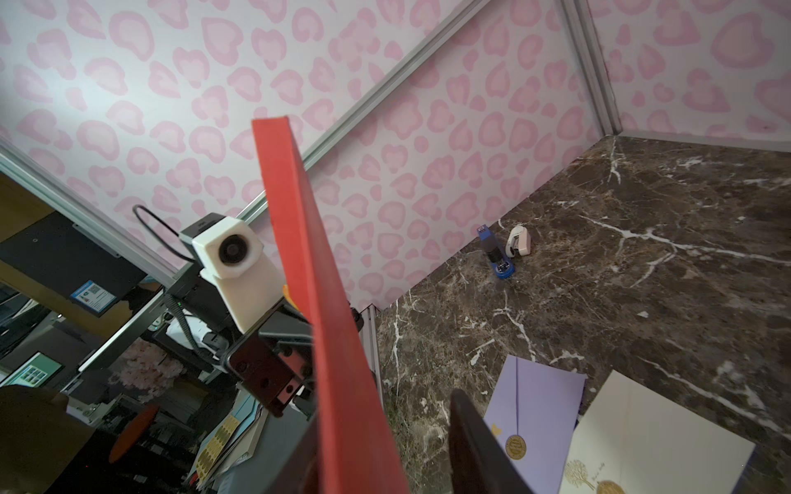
Prompt: If the gold seal @ <515, 443> were slid sideways to the nearer side edge of the photo, which edge would it reach, left or right?
A. right B. left
Response: A

Prompt: Counting everything to the gripper's left as seen by the camera, is the lilac envelope @ <550, 388> one of the things counted?
A. no B. yes
Response: A

Prompt: With 12 o'clock as straight ahead, which is closer to the direction of the gold seal @ <515, 443> for a viewer at the camera looking where it looks: 3 o'clock or 9 o'clock?
A. 9 o'clock B. 3 o'clock
Response: B

